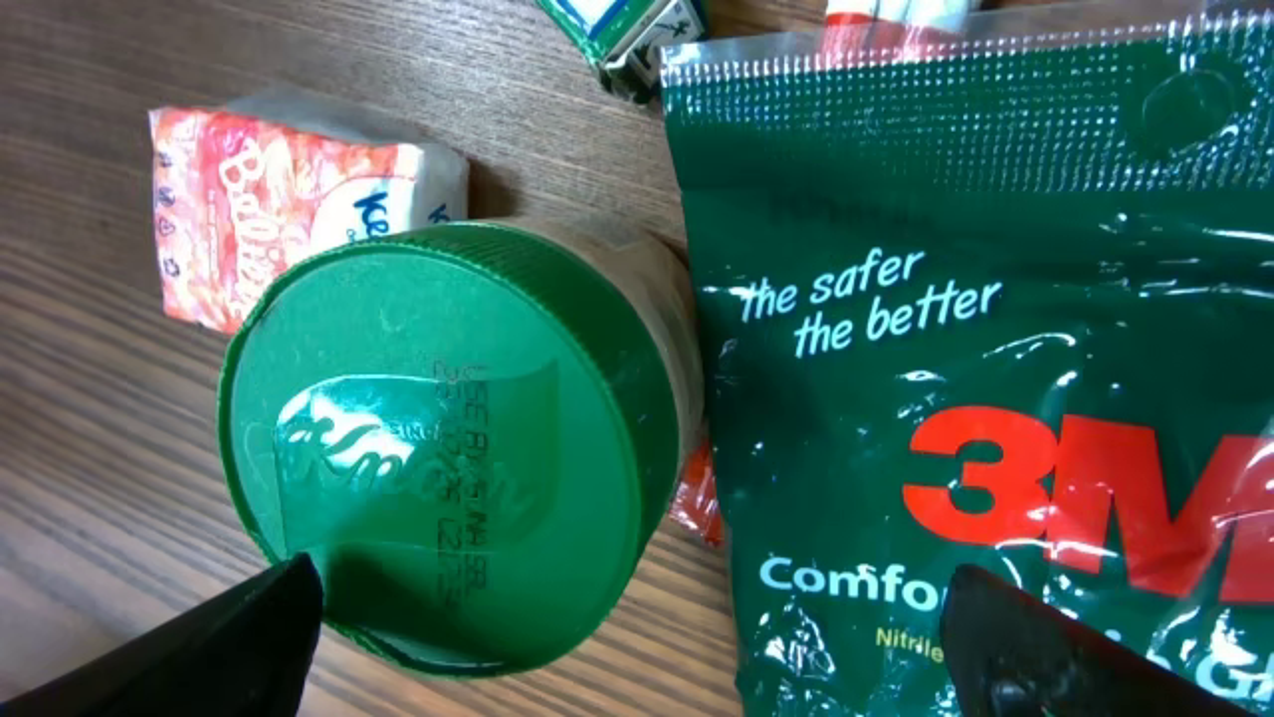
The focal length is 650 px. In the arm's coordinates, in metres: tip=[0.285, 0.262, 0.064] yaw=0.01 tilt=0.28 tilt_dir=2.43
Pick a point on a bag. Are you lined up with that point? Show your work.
Bag: pixel (980, 220)
Where the gripper would land: (629, 593)
Gap right in the image: about 0.051 m
Gap up in the image: about 0.053 m
Image right, in the arm's axes = (cos(yaw), sin(yaw)) = (cos(0.01), sin(0.01)) = (1.000, 0.010)
Image up, in the arm's axes = (-sin(yaw), cos(yaw)) = (-0.010, 1.000)
Move = gap right * image right + gap up * image up = 0.051 * (1.000, 0.010) + 0.053 * (-0.010, 1.000) = (0.050, 0.054) m
New position = tip + move = (0.285, 0.262) + (0.050, 0.054) = (0.335, 0.316) m
Distance to move = sqrt(0.050^2 + 0.054^2) = 0.074 m
Lined up (within 0.02 m)? 0.074 >= 0.02, so no
